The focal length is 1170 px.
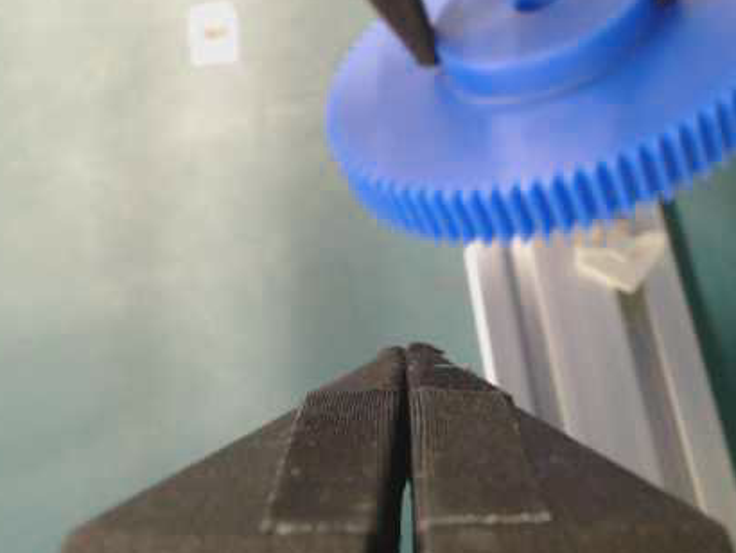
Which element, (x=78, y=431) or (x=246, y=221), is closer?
(x=78, y=431)

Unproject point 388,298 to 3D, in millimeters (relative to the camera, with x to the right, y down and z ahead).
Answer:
(7, 7, 368)

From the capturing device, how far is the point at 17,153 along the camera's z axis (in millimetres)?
432

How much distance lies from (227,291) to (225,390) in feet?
0.12

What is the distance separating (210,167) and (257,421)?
10.2 cm

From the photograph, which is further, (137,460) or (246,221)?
(246,221)

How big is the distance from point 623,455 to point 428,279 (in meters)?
0.10

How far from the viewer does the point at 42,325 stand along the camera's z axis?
1.273 ft

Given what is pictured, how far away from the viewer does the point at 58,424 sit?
366 millimetres

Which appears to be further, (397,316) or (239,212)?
(239,212)

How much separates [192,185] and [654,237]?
16.5 cm

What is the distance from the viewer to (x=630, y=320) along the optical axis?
0.33 metres

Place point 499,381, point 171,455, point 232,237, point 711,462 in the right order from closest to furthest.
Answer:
point 711,462
point 499,381
point 171,455
point 232,237

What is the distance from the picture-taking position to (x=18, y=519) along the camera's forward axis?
0.35m

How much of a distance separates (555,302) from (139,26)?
216 millimetres

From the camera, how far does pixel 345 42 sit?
1.419 ft

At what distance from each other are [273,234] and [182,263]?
3.2 cm

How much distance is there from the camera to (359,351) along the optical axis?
0.36m

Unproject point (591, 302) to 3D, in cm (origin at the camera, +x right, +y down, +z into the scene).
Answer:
(6.3, 0.7, 32.5)

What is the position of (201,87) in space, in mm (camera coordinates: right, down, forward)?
(-60, -69, 434)

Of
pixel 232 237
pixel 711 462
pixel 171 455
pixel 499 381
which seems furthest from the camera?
pixel 232 237

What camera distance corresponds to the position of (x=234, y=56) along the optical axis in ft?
1.44

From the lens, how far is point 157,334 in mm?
377
